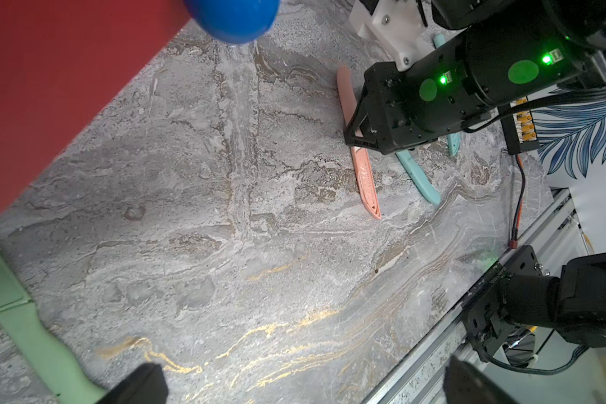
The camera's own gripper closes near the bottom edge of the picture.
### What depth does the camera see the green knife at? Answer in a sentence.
The image puts the green knife at a depth of 19.1 cm.

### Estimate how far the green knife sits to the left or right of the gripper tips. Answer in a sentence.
The TCP must translate sideways to align with the green knife, by 18.0 cm left.

